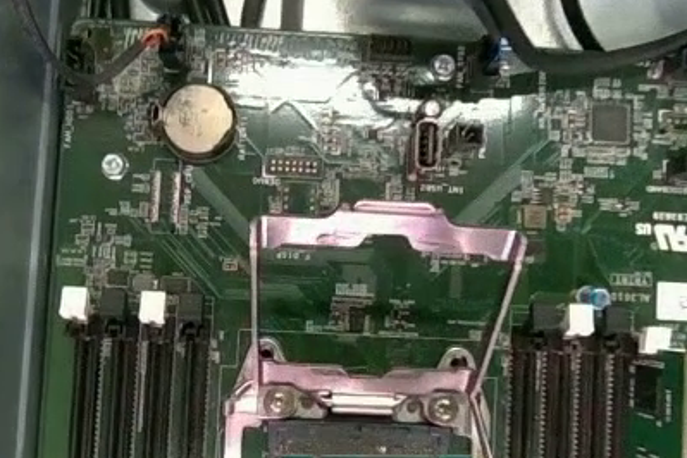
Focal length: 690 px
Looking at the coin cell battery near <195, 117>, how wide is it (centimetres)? 2.3 cm
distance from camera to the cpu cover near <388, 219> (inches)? 5.7 in
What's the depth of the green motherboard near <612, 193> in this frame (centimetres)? 20.5 cm
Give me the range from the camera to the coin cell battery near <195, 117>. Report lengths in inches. 7.6 in
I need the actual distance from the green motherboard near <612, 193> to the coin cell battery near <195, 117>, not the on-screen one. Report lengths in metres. 0.125 m
